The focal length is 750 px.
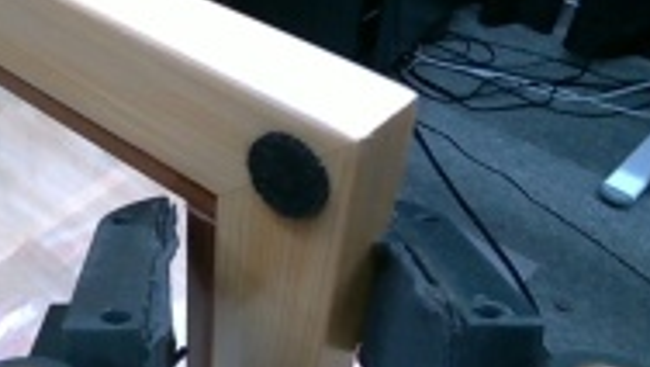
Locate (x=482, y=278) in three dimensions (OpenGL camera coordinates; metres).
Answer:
(0.016, -0.010, -0.082)

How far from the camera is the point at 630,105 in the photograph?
77.59 inches

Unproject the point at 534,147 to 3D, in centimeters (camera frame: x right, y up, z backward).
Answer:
(45.9, 8.0, -178.7)

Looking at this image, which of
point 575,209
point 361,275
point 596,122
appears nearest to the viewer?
point 361,275

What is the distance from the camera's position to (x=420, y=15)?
1.902 m

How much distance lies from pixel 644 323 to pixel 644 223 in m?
0.283

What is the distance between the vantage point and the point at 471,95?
192.5 centimetres

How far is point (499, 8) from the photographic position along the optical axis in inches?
85.94

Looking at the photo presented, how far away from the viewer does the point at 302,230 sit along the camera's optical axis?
85 mm

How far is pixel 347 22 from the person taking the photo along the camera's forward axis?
65.49 inches

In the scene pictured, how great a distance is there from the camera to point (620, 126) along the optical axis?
1.896 m

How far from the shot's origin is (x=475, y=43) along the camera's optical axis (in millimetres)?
2125

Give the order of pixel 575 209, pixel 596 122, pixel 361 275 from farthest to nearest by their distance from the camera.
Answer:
pixel 596 122
pixel 575 209
pixel 361 275

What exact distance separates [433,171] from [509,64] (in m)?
0.537

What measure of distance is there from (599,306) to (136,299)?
1.457m

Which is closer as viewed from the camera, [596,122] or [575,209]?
[575,209]

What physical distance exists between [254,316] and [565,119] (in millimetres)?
1892

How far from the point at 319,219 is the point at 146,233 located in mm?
21

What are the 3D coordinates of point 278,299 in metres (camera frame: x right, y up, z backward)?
(-0.006, -0.014, -0.093)

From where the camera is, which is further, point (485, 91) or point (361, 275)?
point (485, 91)

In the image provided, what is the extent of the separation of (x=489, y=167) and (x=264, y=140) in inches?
65.46

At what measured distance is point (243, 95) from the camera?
81 millimetres
